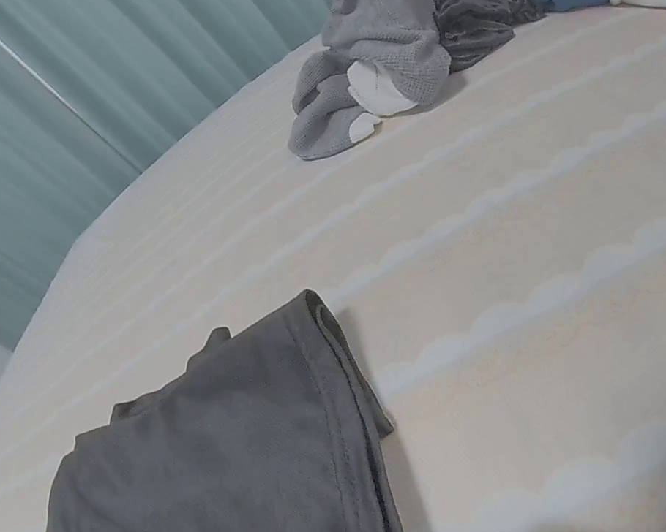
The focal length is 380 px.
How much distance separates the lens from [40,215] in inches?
60.91

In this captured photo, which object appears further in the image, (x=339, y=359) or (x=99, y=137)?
(x=99, y=137)

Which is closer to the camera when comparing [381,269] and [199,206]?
[381,269]

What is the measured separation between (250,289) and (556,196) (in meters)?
0.214

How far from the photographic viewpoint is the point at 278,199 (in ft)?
1.229

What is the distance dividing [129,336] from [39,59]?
4.965 feet

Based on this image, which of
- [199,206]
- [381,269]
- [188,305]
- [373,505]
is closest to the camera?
[373,505]

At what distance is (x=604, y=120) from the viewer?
211 mm

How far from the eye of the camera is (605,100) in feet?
0.732

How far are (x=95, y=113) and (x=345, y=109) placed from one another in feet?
4.709

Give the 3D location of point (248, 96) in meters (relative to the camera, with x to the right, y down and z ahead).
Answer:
(-0.213, -0.453, 0.985)

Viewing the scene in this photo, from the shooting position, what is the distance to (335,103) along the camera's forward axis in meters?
0.409

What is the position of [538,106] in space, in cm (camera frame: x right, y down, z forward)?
(14.5, -11.9, 25.5)

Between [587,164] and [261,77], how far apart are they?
109.1 cm

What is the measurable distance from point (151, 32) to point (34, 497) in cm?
151.5

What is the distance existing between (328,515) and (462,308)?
111mm

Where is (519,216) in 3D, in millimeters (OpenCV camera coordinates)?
(98, -29, 196)

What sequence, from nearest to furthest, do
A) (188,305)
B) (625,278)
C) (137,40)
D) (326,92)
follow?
1. (625,278)
2. (188,305)
3. (326,92)
4. (137,40)

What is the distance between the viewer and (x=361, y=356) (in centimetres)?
18.9

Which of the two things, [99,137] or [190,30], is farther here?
[99,137]

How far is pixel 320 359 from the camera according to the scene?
0.570 feet

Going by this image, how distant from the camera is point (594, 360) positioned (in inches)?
4.96

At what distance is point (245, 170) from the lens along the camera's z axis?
0.505 m
